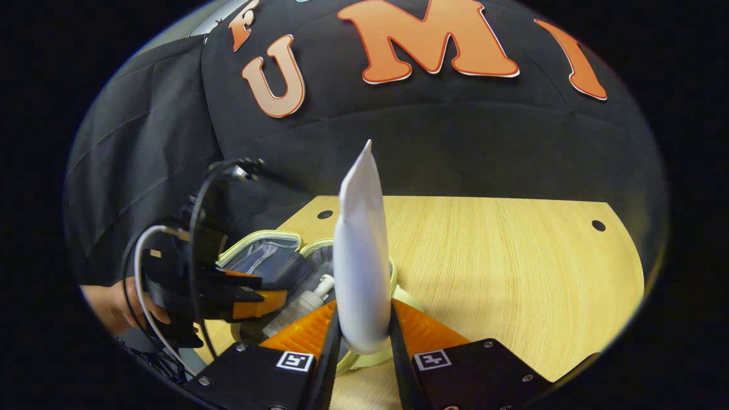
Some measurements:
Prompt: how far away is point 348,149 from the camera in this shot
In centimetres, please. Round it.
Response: around 57 cm

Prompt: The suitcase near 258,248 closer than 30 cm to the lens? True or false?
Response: false

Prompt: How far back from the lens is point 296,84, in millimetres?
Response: around 466 mm

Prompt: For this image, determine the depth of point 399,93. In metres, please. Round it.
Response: around 0.40 m

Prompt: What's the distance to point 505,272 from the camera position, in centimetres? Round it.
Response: around 30 cm

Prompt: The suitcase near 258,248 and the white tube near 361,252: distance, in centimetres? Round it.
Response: around 49 cm

